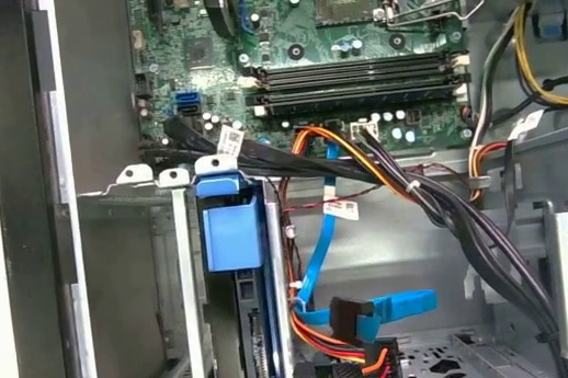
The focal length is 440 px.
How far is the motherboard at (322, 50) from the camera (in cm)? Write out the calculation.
Physical size: about 24.5 cm
Opposite edges: (133, 50), (466, 50)
Size in pixels = 466 - 133 = 333 px
Distance = focal length * physical size / size in pixels = 440 * 24.5 / 333 = 32.4 cm
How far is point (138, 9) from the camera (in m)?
0.319
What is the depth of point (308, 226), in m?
0.339
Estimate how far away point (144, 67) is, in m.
0.320
